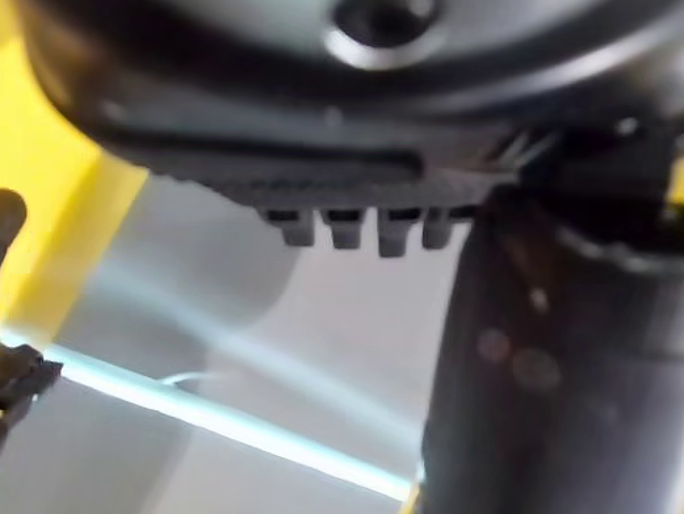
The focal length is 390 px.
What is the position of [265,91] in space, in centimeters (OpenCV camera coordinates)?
(-0.9, -1.9, 4.9)

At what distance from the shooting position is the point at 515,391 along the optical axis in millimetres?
50

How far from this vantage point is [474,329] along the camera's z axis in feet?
0.18

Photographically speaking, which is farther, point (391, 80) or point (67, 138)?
point (67, 138)

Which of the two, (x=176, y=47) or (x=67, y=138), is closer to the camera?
(x=176, y=47)

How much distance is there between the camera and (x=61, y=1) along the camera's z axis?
45 mm

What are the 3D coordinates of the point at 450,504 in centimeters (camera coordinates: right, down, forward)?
(1.7, 3.9, 5.9)

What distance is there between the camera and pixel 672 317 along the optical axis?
40mm

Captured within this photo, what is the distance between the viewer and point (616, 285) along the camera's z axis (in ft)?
0.14

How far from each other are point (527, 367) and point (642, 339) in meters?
0.01

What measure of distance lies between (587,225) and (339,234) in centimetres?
7.3

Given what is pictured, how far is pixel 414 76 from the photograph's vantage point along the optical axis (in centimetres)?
4.7

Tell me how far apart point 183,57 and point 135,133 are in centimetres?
1.2

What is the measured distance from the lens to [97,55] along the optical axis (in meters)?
0.05

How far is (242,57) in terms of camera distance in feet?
0.15

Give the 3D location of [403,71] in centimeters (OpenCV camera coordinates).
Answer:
(0.7, -2.1, 4.7)

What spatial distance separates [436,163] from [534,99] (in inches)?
0.55

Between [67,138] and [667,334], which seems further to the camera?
[67,138]

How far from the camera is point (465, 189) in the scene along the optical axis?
0.07m

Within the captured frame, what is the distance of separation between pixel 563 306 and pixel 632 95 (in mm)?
27
